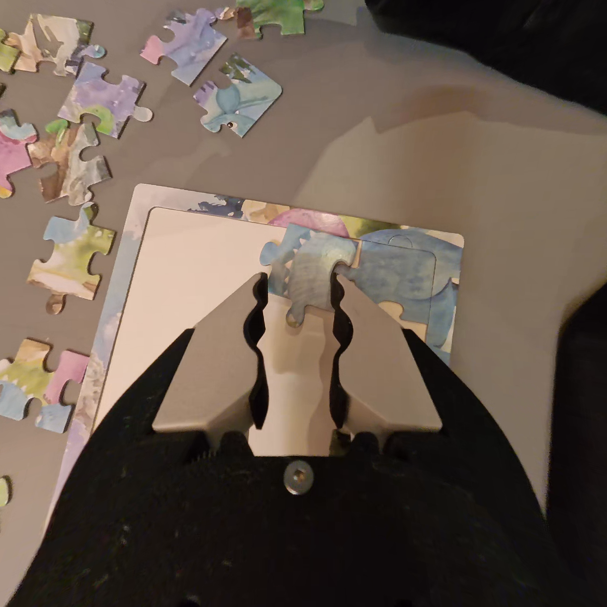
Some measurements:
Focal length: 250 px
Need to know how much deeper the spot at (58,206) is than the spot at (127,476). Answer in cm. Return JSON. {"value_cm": 11.7}
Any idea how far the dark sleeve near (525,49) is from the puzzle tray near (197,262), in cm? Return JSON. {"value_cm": 23.7}
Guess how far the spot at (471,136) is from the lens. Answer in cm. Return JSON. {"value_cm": 16.8}
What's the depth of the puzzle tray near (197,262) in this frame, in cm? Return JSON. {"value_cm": 16.4}
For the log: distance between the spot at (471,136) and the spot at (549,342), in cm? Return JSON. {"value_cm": 13.9}
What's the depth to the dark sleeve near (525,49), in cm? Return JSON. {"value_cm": 15.2}
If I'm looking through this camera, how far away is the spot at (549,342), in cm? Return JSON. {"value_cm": 15.3}
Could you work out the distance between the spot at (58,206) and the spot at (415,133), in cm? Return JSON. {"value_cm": 24.3}
